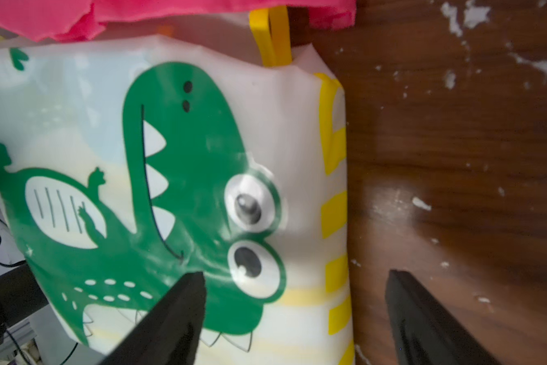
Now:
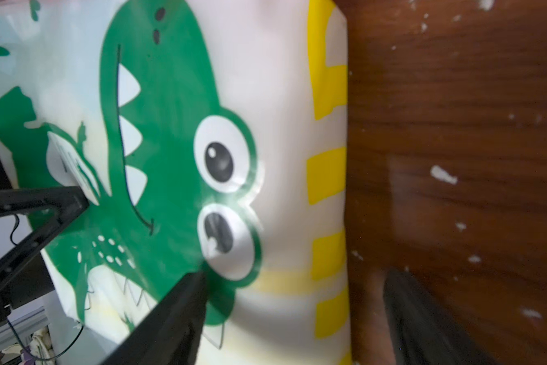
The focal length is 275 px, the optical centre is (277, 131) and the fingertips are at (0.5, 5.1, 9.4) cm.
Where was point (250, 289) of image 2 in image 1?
[276, 303]
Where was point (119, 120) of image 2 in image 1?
[146, 168]
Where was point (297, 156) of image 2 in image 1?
[314, 204]
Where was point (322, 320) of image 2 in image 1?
[333, 321]
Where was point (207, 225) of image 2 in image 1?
[236, 256]
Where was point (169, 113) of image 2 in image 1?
[198, 166]
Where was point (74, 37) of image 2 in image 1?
[84, 91]
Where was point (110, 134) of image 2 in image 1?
[134, 179]
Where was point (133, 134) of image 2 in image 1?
[159, 180]
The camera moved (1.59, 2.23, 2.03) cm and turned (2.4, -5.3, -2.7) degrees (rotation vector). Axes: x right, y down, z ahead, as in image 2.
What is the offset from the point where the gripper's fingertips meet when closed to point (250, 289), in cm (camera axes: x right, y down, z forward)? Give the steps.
Match in image 1: (276, 303)
Lens distortion: small
Corrected for the turn = (276, 303) rotated by (-2.4, 5.3, 2.7) degrees = (293, 320)
Shift in x = 293 − 250 = 43 px
Pixels from centre = 293 − 277 = 16 px
Depth = (focal length × move right − pixels from centre × move ahead) ÷ shift = (275 × 1.59 − 16 × 2.03) ÷ 43 = (437.25 − 32.48) ÷ 43 = 404.77 ÷ 43 = 9.4 cm
Right of the camera ≈ -0.9 cm
Down from the camera ≈ 5.0 cm
Offset = (right, down, depth) − fingertips = (-0.9, 5.0, 9.4) − (0.5, 5.1, 9.4) = (-1.4, -0.1, 0.0) cm
Between the fingers? yes
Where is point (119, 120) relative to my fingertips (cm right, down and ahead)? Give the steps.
Match in image 1: (146, 168)
Lens distortion: small
Corrected for the turn = (146, 168) rotated by (-2.4, 5.3, 2.7) degrees = (174, 173)
Shift in x = 174 − 119 = 55 px
Pixels from centre = 174 − 277 = -103 px
Depth = (focal length × move right − pixels from centre × move ahead) ÷ shift = (275 × 1.59 − (-103) × 2.03) ÷ 55 = (437.25 − (-209.09)) ÷ 55 = 646.34 ÷ 55 = 11.8 cm
Right of the camera = (x − centre x) × depth ÷ focal length = (119 − 277) × 11.8 ÷ 275 = -6.8 cm
Down from the camera = (y − centre y) × depth ÷ focal length = (120 − 131) × 11.8 ÷ 275 = -0.5 cm
Offset = (right, down, depth) − fingertips = (-6.8, -0.5, 11.8) − (0.5, 5.1, 9.4) = (-7.3, -5.6, 2.4) cm
Between the fingers? no
